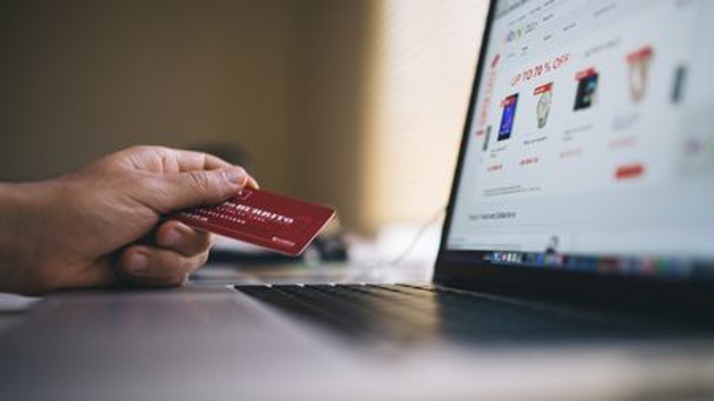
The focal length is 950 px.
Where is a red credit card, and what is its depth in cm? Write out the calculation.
Position in the image: (262, 221)
Edges: (173, 216), (324, 224)
Size in the image = √((324 - 173)² + (224 - 216)²) = 151 px
Actual size ≈ 7.6 cm
Depth = focal length · actual size / size in the image = 950 · 7.6 / 151 = 47.8 cm
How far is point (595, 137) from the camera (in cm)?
39.1
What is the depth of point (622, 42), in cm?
38.9
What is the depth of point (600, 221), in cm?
37.9
